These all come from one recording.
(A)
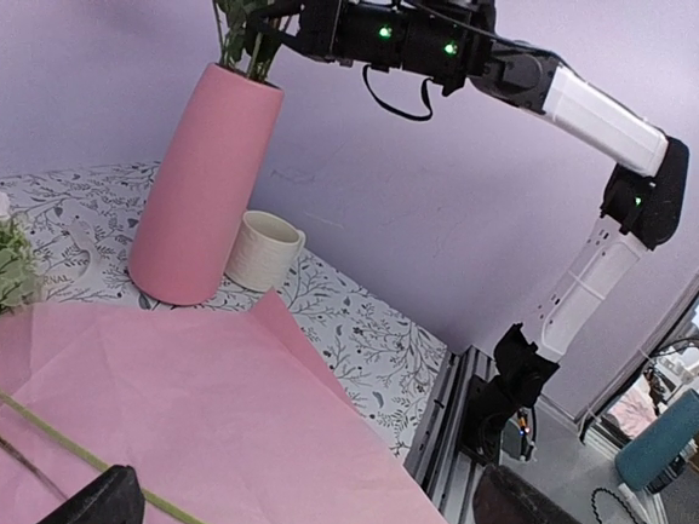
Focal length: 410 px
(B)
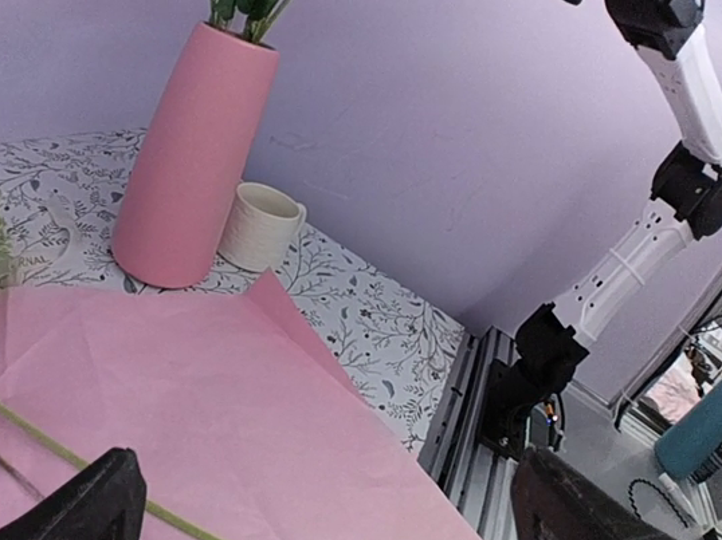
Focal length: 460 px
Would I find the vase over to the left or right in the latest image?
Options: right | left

left

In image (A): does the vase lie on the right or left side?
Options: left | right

left

